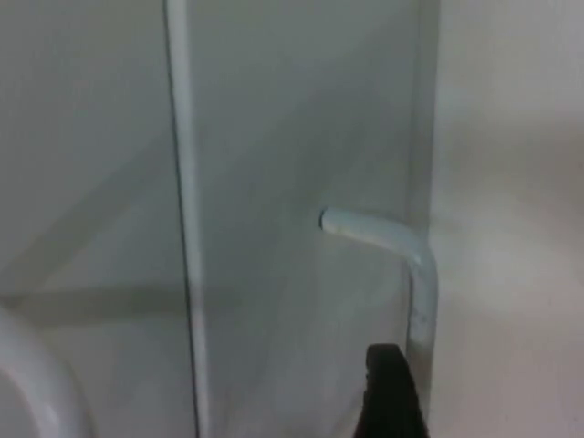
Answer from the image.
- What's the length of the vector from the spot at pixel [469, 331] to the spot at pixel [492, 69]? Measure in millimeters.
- They're about 79 mm apart.
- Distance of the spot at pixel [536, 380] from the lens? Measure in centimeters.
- Maybe 16.4 cm.
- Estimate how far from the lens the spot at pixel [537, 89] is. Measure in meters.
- I'd say 0.148 m.
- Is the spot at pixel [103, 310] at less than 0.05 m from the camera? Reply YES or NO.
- NO
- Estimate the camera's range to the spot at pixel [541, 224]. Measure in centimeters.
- I'd say 15.5 cm.
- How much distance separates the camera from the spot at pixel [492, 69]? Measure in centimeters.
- 15.6 cm.
